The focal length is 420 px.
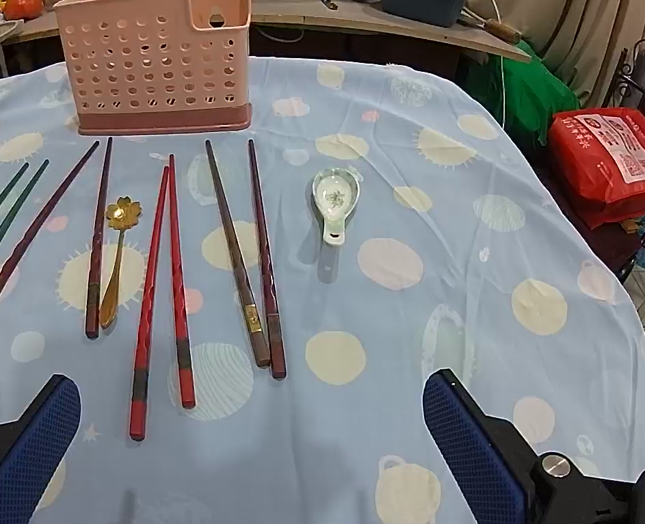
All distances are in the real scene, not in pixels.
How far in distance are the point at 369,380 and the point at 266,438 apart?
65 millimetres

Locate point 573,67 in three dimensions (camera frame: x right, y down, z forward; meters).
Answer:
(0.864, -0.628, 1.124)

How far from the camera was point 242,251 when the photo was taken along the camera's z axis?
28.7 centimetres

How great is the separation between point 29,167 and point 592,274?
1.686 ft

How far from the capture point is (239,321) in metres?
0.248

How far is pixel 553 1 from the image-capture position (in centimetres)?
100.0

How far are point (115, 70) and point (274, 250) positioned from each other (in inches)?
9.50

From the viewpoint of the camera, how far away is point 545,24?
1.076 meters

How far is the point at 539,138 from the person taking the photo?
952mm

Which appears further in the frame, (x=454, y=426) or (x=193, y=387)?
(x=193, y=387)

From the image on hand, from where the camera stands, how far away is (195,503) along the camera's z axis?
168 millimetres

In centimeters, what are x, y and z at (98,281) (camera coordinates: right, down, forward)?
(-14.6, 1.3, 25.1)

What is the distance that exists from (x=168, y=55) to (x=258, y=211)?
6.98 inches

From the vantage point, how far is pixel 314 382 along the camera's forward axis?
0.735 ft

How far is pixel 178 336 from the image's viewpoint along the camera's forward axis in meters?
0.230

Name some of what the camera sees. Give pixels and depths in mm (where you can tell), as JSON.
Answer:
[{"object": "red bag", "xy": [620, 156]}, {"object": "gold flower spoon", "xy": [117, 253], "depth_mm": 273}, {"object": "pink perforated utensil holder", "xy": [158, 65], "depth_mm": 341}, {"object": "white ceramic spoon", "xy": [337, 206], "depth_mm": 330}]

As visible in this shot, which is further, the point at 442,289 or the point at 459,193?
the point at 459,193

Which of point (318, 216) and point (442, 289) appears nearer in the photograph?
point (442, 289)
